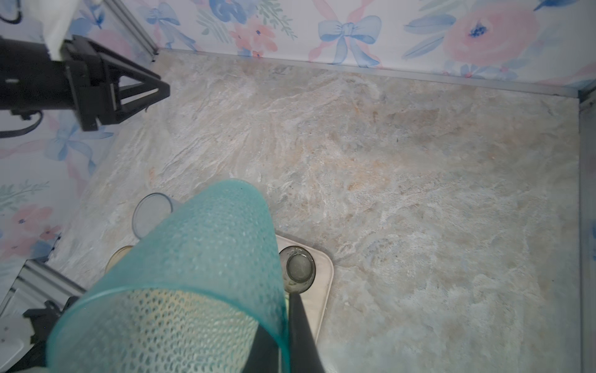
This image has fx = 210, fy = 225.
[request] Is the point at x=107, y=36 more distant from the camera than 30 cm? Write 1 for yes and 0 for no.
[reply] 1
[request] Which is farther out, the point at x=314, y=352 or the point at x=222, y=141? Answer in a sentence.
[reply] I'd go with the point at x=222, y=141.
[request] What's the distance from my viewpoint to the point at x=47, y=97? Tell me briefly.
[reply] Depth: 20.2 cm.
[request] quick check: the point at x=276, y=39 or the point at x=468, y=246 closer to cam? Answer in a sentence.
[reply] It looks like the point at x=468, y=246 is nearer.
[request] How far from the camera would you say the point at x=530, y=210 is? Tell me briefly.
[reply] 38.8 cm, roughly.
